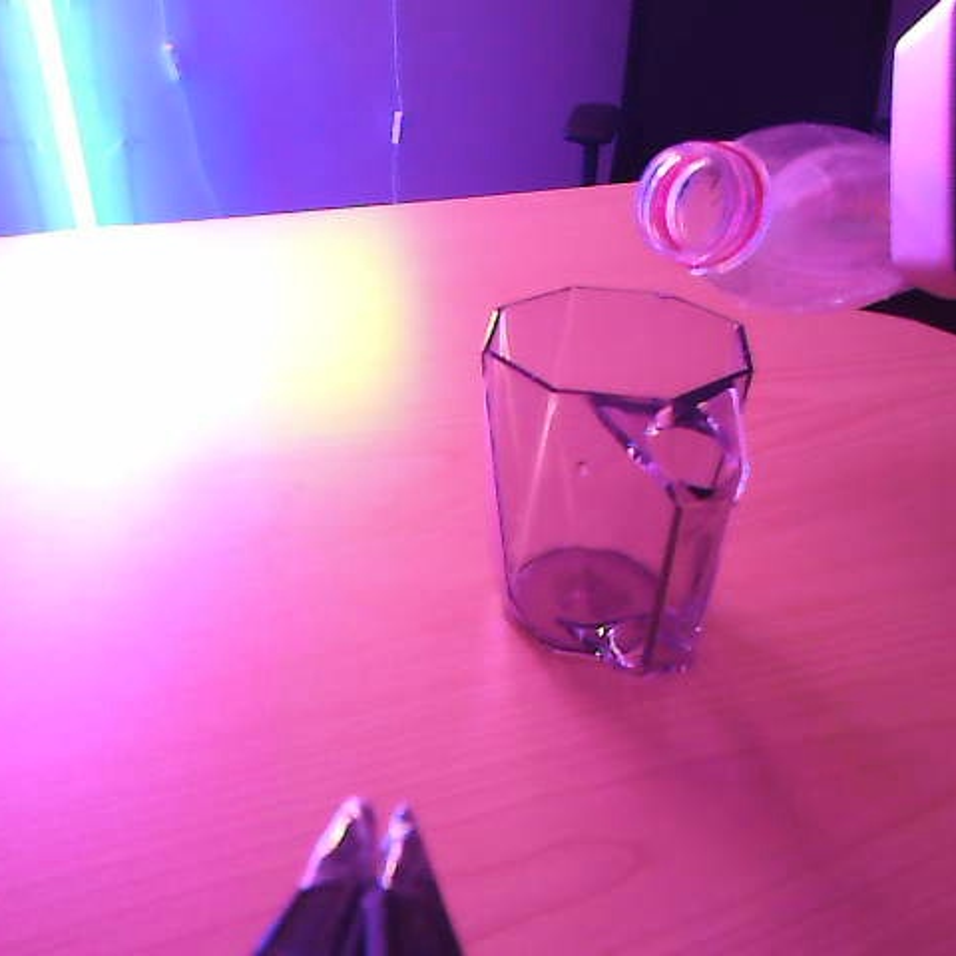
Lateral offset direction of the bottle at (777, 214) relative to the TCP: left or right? Right
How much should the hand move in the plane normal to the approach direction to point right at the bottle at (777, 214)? 95 mm to the right and 21 mm up
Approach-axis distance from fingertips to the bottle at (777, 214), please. 198 mm
